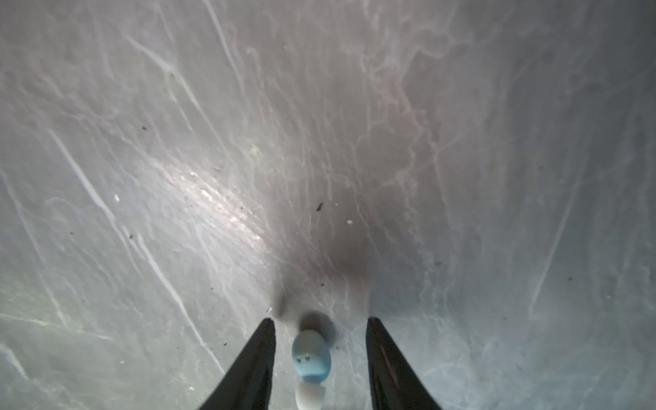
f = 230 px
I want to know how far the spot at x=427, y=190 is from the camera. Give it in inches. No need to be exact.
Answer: Approx. 3 inches.
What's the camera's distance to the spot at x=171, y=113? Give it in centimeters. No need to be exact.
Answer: Approx. 7 centimeters.
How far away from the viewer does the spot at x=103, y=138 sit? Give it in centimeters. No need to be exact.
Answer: Approx. 8 centimeters.
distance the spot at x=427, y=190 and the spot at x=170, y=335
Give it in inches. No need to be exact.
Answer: Approx. 5 inches.
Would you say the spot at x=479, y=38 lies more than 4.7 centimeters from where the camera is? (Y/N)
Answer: Y.
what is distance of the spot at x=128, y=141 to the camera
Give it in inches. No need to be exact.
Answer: Approx. 3 inches.
